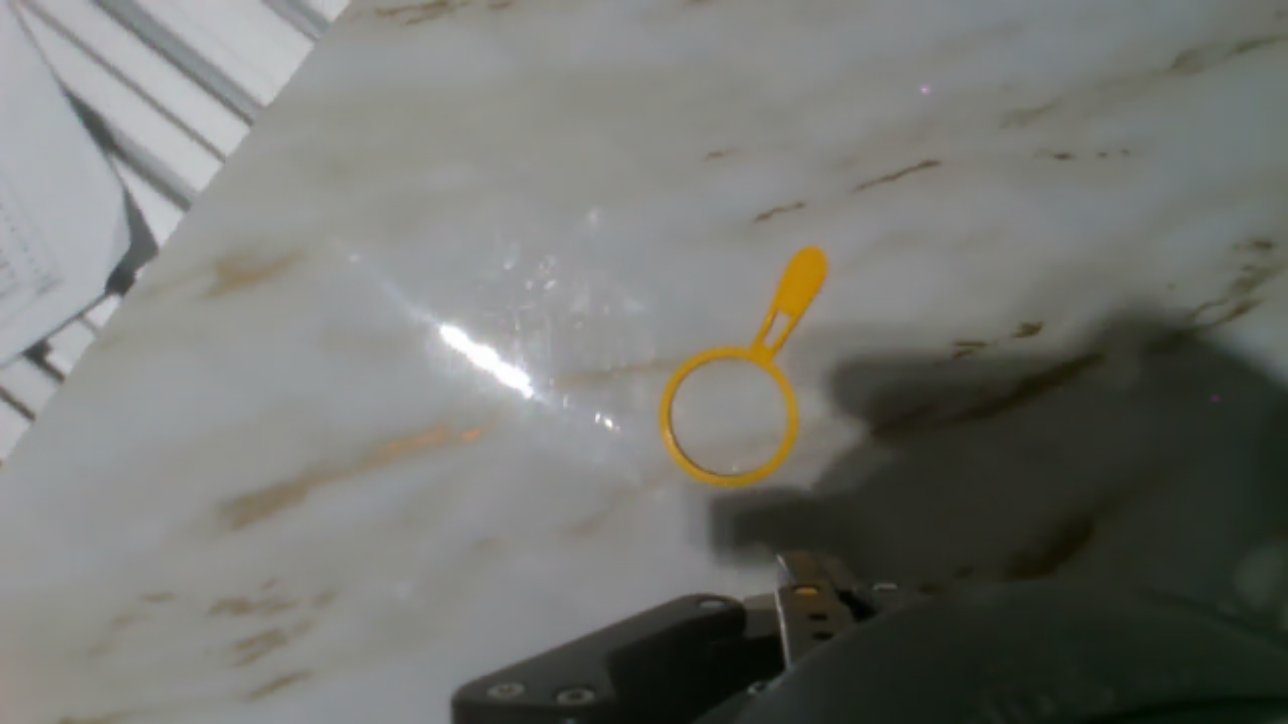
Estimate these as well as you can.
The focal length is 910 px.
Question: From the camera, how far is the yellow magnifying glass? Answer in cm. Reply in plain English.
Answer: The depth is 39.4 cm.

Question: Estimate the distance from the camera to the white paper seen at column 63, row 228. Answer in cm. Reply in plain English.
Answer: Its depth is about 38.8 cm.

